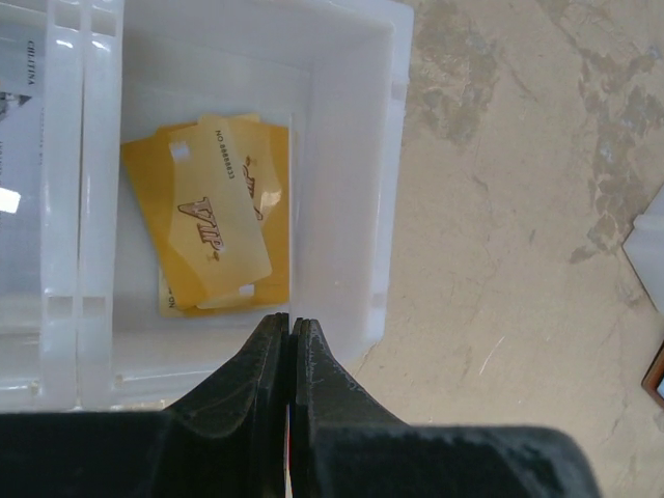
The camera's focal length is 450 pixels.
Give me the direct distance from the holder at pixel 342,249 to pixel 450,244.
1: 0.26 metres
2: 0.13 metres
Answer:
2
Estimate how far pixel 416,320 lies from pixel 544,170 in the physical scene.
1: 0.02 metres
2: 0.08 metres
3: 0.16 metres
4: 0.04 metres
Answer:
3
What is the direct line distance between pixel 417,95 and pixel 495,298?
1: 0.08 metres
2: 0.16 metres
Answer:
2
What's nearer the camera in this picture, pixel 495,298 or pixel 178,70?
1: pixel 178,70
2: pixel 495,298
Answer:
1
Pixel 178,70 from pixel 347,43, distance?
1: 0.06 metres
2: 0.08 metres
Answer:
2
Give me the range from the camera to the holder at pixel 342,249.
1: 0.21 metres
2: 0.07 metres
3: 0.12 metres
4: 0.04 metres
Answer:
1
